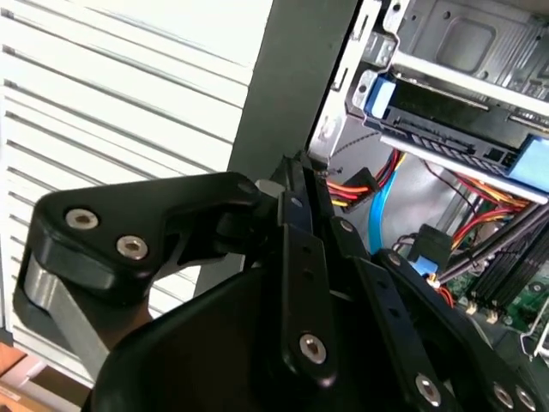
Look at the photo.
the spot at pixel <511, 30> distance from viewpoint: 26 centimeters
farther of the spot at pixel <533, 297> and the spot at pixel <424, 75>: the spot at pixel <533, 297>
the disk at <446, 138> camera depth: 17 centimeters
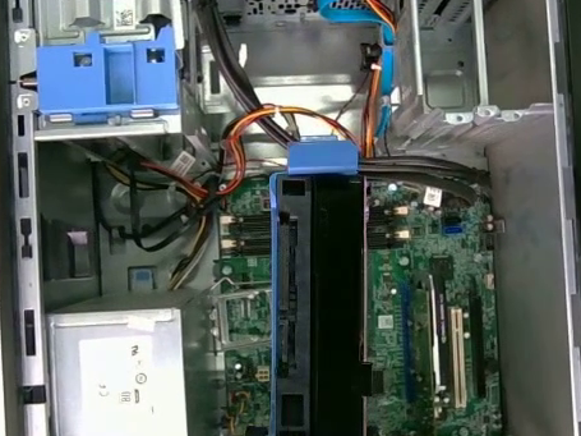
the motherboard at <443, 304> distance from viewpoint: 38 centimeters
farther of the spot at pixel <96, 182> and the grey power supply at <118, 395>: the spot at pixel <96, 182>
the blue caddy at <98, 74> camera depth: 29 centimeters
